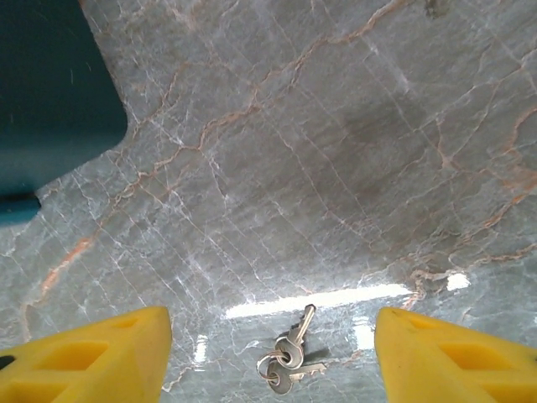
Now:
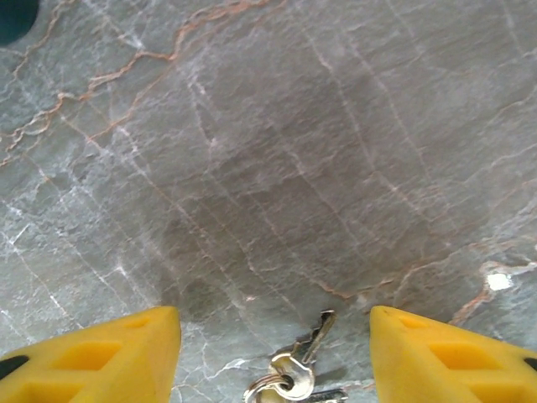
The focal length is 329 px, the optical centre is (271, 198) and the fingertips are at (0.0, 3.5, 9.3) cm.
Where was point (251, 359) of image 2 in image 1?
[263, 341]
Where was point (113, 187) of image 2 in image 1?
[171, 227]
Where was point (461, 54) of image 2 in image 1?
[372, 133]
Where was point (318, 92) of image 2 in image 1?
[285, 163]
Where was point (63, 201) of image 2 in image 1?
[143, 236]
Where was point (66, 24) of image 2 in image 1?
[141, 134]
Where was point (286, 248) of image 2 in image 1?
[277, 263]
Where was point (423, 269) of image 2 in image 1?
[370, 276]
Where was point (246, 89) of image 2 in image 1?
[242, 164]
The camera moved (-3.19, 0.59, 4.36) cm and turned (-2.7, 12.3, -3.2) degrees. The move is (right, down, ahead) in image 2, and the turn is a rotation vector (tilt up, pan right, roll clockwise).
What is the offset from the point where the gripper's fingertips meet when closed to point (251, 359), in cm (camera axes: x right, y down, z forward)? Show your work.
In image 1: (263, 341)
Lens distortion: small
Without the rotation = (263, 341) rotated by (2.7, -12.3, 3.2) degrees = (184, 324)
Shift in x = 184 - 251 = -67 px
Pixels from centre = 184 - 271 = -87 px
Depth = (focal length * move right - pixels from centre * move ahead) / shift = (329 * (-3.19) - (-87) * 4.36) / (-67) = (-1049.51 - (-379.32)) / (-67) = -670.19 / (-67) = 10.0 cm
Right of the camera = (x - centre x) * depth / focal length = (251 - 271) * 10.0 / 329 = -0.6 cm
Down from the camera = (y - centre y) * depth / focal length = (359 - 198) * 10.0 / 329 = 4.9 cm
From the fingertips = (right, down, depth) - fingertips = (-0.6, 4.9, 10.0) - (0.0, 3.5, 9.3) = (-0.6, 1.4, 0.7) cm
Between the fingers? maybe
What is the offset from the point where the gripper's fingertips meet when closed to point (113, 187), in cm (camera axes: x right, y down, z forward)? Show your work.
In image 1: (171, 227)
Lens distortion: small
Without the rotation = (171, 227) rotated by (2.7, -12.3, 3.2) degrees = (86, 205)
Shift in x = 86 - 113 = -27 px
Pixels from centre = 86 - 271 = -185 px
Depth = (focal length * move right - pixels from centre * move ahead) / shift = (329 * (-3.19) - (-185) * 4.36) / (-27) = (-1049.51 - (-806.6)) / (-27) = -242.91 / (-27) = 9.0 cm
Right of the camera = (x - centre x) * depth / focal length = (113 - 271) * 9.0 / 329 = -4.3 cm
Down from the camera = (y - centre y) * depth / focal length = (187 - 198) * 9.0 / 329 = -0.3 cm
From the fingertips = (right, down, depth) - fingertips = (-4.3, -0.3, 9.0) - (0.0, 3.5, 9.3) = (-4.3, -3.8, -0.3) cm
Between the fingers? no
